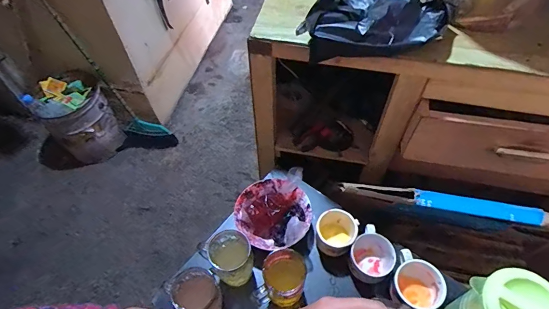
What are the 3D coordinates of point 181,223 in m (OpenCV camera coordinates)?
(-0.453, 0.333, 1.709)

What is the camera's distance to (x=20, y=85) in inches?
74.95

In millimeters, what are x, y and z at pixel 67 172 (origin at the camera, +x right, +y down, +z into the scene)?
(-1125, 98, 1913)

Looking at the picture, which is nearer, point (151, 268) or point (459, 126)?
point (459, 126)

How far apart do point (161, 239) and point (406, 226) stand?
3.822 ft

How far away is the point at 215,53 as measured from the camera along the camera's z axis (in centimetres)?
234.5

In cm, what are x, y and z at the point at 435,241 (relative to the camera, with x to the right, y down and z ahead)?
(40.9, 22.0, 89.4)

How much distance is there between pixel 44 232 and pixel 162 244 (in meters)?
0.684

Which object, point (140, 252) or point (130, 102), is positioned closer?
point (140, 252)

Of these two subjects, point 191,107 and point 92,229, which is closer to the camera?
point 92,229

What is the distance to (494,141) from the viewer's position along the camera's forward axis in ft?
2.232

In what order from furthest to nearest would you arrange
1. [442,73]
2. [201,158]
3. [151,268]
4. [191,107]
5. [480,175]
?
[191,107] → [201,158] → [151,268] → [480,175] → [442,73]

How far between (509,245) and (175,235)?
4.344 ft

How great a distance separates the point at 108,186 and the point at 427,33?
1.740 metres

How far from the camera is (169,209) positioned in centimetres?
172.5

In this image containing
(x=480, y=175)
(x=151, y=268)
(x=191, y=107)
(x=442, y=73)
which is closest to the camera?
(x=442, y=73)

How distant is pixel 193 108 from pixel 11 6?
3.010 ft

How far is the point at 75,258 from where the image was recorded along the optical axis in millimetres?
1674

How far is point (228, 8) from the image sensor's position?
254.3 centimetres

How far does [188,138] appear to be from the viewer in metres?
1.914

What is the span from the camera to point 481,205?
0.696m

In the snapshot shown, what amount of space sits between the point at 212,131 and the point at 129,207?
0.574 m

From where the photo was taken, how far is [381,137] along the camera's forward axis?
0.782 meters
